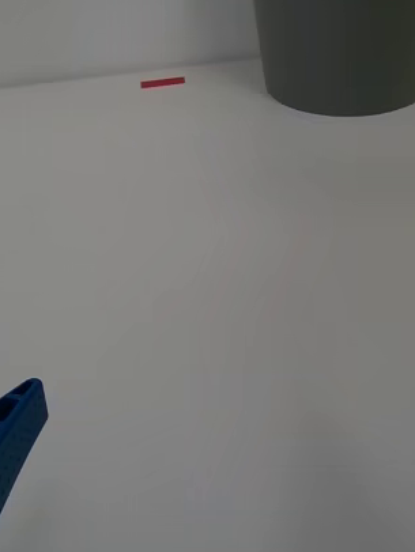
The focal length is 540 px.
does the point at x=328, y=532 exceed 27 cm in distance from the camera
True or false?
false
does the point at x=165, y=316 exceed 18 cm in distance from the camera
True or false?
true
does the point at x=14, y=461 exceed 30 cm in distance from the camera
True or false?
false
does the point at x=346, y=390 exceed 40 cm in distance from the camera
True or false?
false
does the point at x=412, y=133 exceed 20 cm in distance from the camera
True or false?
true
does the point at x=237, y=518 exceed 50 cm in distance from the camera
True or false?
false
